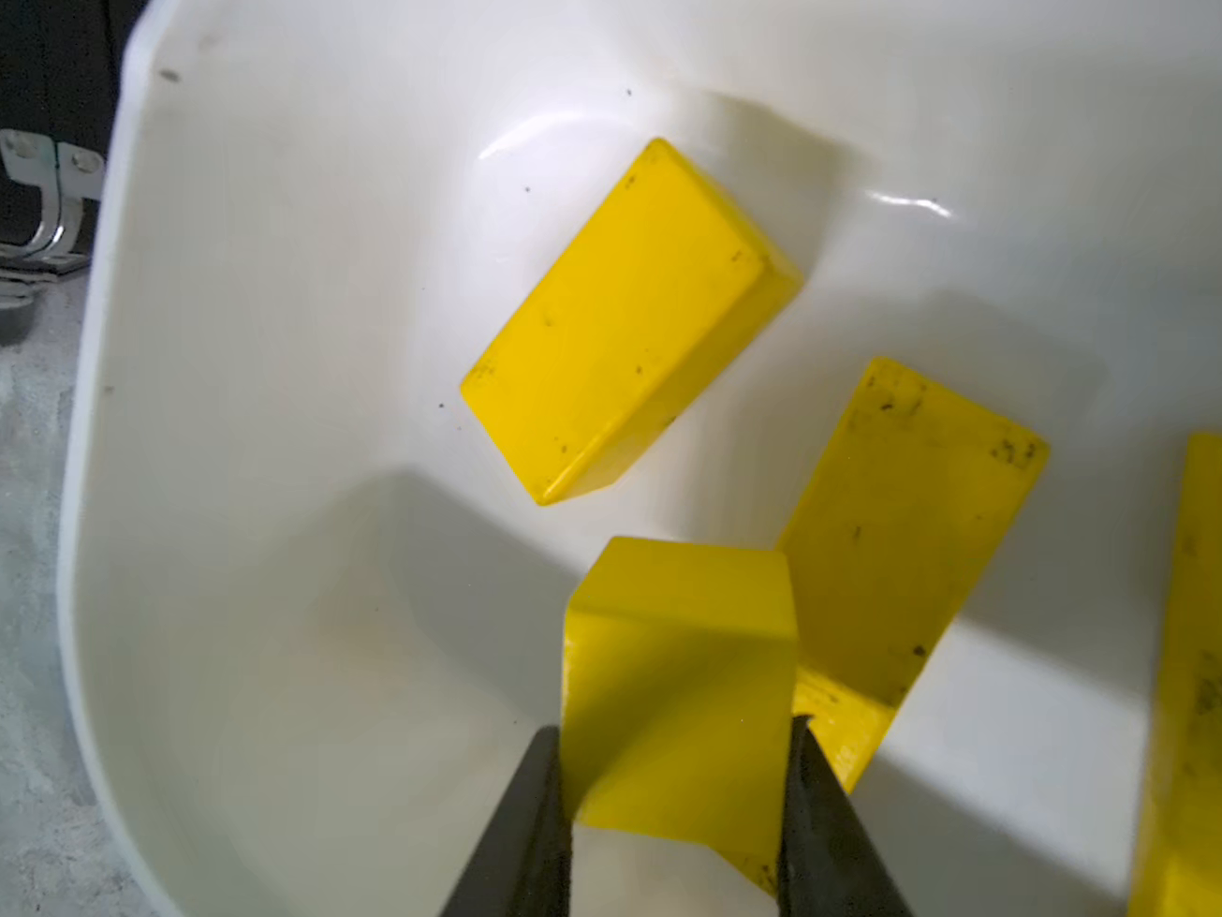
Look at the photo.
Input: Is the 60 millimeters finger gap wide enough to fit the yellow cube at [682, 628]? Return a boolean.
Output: True
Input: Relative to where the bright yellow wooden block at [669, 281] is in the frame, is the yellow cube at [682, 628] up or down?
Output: Down
